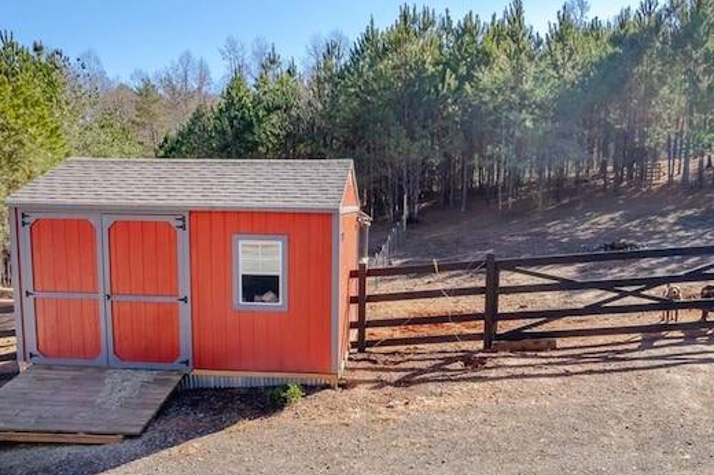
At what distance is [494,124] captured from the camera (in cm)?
2412

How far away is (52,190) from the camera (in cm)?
730

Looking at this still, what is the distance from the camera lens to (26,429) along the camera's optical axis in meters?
5.90

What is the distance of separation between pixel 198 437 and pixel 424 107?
2126 centimetres

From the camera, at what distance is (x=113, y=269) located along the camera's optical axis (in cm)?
712

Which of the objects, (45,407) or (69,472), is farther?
(45,407)

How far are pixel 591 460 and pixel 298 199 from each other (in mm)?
4349

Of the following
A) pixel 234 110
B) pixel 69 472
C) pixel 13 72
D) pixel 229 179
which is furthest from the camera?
pixel 234 110

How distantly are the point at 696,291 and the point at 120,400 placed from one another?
436 inches

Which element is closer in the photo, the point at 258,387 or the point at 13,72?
the point at 258,387

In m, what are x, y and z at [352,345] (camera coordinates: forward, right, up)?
(8.19, -0.07, -1.68)

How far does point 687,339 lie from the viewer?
767 cm

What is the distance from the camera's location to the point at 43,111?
16.0 meters

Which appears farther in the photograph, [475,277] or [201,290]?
[475,277]

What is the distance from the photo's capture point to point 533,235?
21.3 m

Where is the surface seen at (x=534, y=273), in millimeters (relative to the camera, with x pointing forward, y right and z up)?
(7722, 2629, -535)

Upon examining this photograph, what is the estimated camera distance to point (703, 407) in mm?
5633

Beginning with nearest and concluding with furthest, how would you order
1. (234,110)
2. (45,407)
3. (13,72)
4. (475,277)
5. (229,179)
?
(45,407), (229,179), (475,277), (13,72), (234,110)

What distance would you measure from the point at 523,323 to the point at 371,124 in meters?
16.5

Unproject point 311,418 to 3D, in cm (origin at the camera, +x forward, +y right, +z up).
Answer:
(605, -53, -207)

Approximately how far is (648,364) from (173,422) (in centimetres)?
602

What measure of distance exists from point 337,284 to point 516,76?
1944 centimetres

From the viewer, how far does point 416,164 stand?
2553 centimetres
